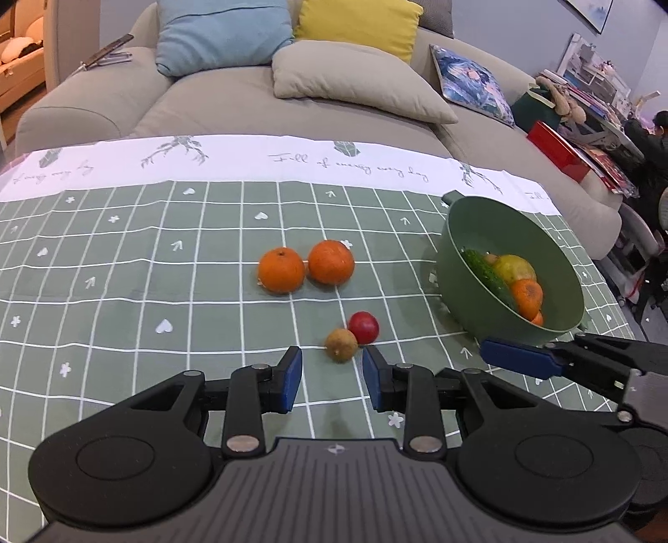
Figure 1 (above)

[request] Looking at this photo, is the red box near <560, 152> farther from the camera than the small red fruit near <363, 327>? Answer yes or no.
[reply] Yes.
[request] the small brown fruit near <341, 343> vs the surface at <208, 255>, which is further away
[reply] The surface at <208, 255>.
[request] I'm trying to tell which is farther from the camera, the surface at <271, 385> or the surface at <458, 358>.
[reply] The surface at <458, 358>.
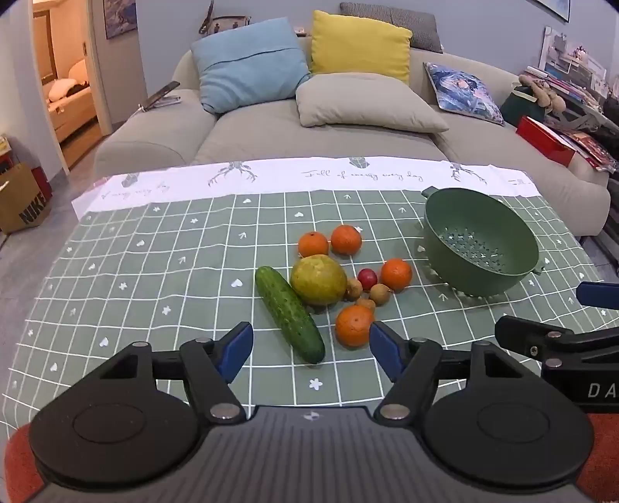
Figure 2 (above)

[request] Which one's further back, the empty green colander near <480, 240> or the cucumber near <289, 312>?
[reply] The empty green colander.
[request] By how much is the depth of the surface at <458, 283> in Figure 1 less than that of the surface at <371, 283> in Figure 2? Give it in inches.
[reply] 4 in.
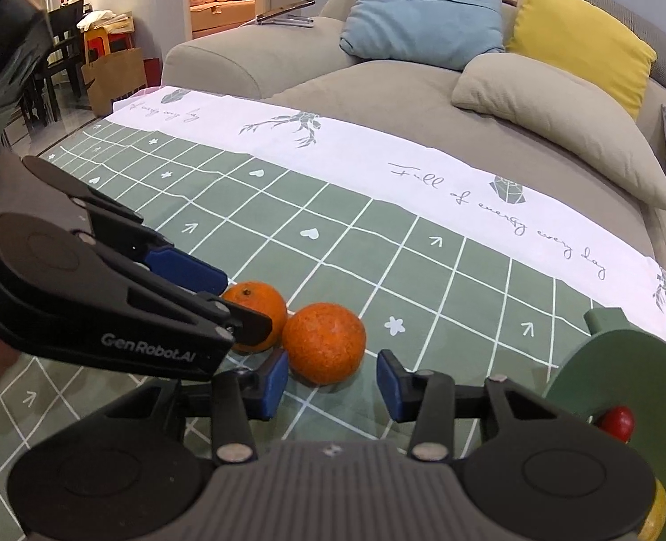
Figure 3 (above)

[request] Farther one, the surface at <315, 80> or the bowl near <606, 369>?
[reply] The surface at <315, 80>.
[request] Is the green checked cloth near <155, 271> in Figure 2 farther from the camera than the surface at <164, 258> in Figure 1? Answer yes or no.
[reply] Yes.
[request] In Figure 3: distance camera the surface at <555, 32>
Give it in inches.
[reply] 22 in.
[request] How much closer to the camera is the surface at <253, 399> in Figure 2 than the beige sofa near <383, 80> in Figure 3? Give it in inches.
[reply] 12 in.
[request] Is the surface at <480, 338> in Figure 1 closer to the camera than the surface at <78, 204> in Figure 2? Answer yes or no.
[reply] Yes.
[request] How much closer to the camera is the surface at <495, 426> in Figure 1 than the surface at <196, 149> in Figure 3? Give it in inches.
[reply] 12 in.
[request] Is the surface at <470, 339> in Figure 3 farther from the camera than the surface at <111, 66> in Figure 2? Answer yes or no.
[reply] No.
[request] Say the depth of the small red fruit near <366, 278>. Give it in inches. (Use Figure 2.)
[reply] 15 in.
